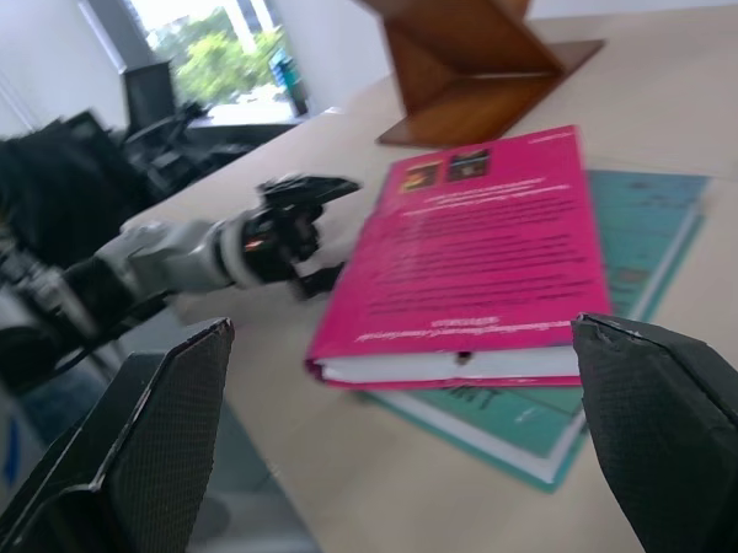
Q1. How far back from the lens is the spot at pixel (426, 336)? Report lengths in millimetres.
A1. 255 mm

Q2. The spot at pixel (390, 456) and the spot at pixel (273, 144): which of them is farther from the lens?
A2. The spot at pixel (273, 144)

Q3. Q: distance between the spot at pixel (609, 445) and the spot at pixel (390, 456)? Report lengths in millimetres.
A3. 194 mm

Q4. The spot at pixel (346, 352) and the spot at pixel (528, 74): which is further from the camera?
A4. The spot at pixel (528, 74)

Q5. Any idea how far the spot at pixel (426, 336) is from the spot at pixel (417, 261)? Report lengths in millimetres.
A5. 68 mm

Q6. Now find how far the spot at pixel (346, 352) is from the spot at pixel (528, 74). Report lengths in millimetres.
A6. 483 mm

